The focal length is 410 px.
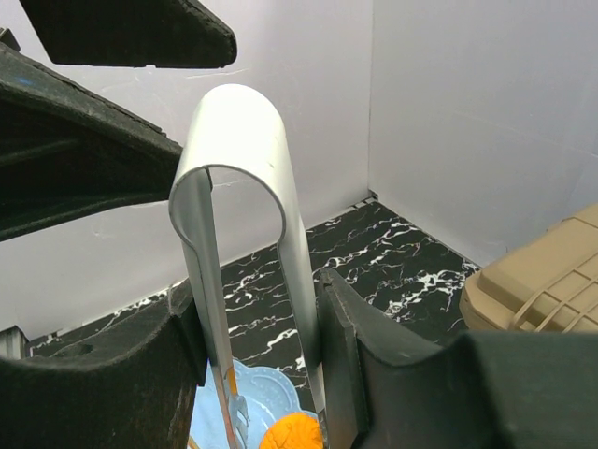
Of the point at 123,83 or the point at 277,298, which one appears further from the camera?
the point at 277,298

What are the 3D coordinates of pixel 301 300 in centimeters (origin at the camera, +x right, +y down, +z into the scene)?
(0.0, 1.9, 10.1)

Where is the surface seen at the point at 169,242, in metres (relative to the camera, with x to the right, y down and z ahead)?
(-0.235, 0.033, 0.728)

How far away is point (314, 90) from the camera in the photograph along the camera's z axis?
29.36 inches

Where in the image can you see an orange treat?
(294, 432)

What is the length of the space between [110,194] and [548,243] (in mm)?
441

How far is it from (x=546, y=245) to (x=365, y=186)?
21.30 inches

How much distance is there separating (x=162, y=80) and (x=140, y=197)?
54.4cm

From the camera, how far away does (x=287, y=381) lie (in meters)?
0.308

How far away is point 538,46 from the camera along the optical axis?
21.40 inches

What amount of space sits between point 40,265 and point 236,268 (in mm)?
317

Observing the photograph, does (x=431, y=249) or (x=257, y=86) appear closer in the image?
(x=257, y=86)

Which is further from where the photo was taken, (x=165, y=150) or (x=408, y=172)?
(x=408, y=172)

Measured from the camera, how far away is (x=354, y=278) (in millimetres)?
707

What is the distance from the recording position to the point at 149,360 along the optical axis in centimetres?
7.9

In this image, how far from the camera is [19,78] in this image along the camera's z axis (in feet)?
0.276

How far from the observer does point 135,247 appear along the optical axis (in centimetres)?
69.6

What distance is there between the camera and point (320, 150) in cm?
82.2
